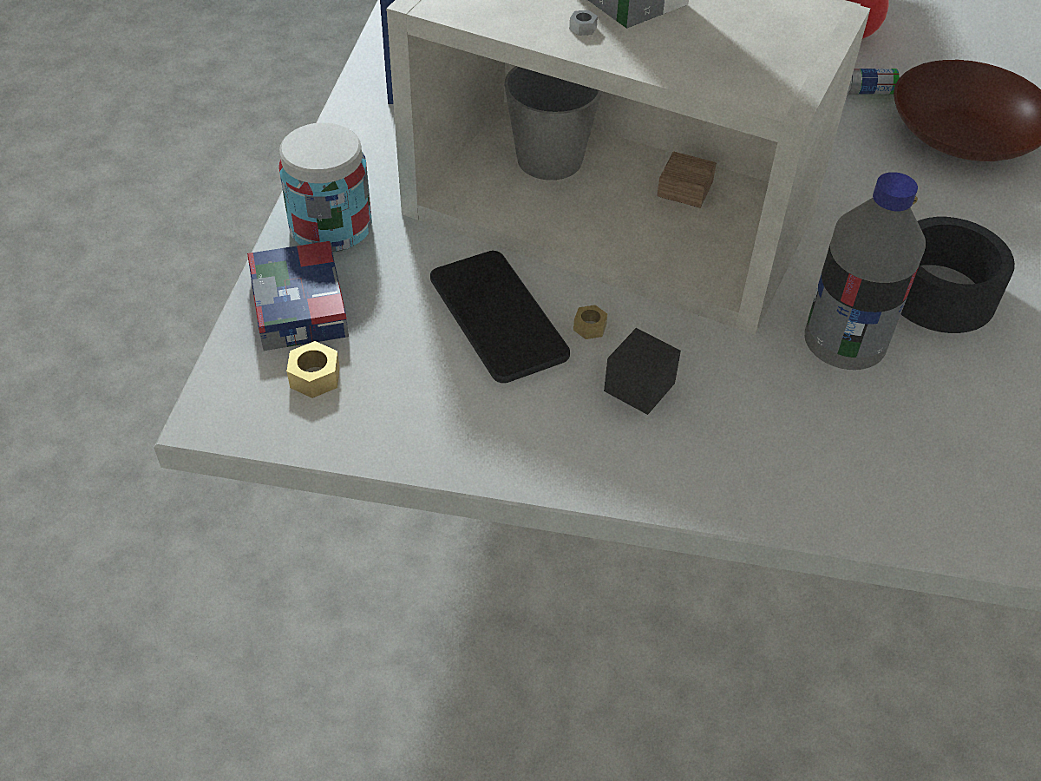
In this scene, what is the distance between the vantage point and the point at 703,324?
1001mm

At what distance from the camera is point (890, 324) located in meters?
0.938

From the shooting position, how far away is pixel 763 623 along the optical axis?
5.628 ft

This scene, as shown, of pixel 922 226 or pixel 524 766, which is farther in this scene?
pixel 524 766

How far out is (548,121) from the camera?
1.033 m

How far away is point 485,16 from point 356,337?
11.09 inches

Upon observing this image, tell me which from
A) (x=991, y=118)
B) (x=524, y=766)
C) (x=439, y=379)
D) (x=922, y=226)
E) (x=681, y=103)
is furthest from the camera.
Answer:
(x=524, y=766)

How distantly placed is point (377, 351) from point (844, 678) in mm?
1005

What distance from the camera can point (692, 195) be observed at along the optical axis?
1.067 m

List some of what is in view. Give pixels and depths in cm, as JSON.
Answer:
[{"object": "nut", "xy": [583, 22], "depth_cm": 90.1}, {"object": "box", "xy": [297, 296], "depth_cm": 97.2}]

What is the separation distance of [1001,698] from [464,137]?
1.132 meters

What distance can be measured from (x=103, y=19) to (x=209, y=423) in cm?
217.4

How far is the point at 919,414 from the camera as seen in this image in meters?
0.938

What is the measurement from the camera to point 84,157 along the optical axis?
2.405 metres

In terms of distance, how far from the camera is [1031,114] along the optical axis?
1.183 m

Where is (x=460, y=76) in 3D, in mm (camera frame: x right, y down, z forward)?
(-55, -286, 1058)

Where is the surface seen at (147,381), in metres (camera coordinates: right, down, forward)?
(-0.643, -0.016, 2.003)
